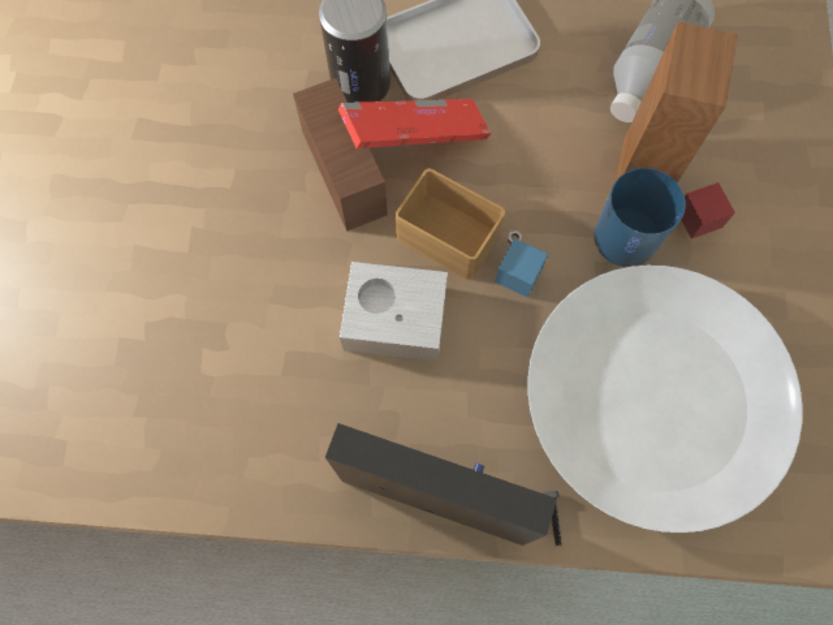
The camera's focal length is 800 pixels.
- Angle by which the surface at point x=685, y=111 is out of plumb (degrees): 0°
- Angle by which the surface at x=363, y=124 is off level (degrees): 28°
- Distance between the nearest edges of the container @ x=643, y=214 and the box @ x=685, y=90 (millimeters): 4 mm
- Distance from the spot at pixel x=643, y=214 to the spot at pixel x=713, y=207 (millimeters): 69 mm
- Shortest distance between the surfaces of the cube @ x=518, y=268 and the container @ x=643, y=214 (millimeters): 60 mm
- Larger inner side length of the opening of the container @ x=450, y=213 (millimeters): 87 mm
